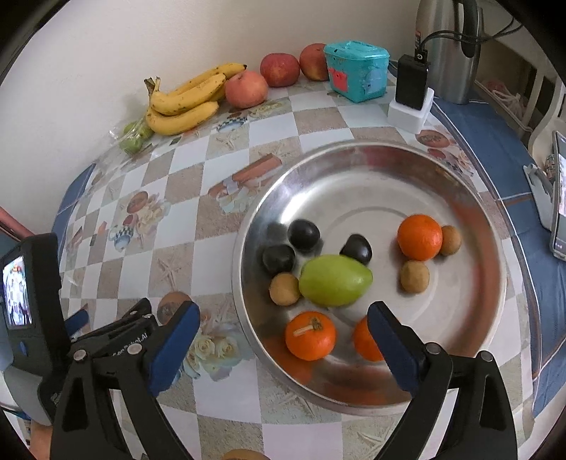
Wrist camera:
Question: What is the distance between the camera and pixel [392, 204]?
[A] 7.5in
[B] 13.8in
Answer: [A] 7.5in

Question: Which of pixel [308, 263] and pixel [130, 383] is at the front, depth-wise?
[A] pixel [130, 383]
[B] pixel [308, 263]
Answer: [A] pixel [130, 383]

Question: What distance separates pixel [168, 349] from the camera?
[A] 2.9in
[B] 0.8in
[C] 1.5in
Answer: [A] 2.9in

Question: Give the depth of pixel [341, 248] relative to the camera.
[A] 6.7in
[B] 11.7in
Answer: [A] 6.7in

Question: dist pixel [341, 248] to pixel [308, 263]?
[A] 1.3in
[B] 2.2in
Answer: [A] 1.3in

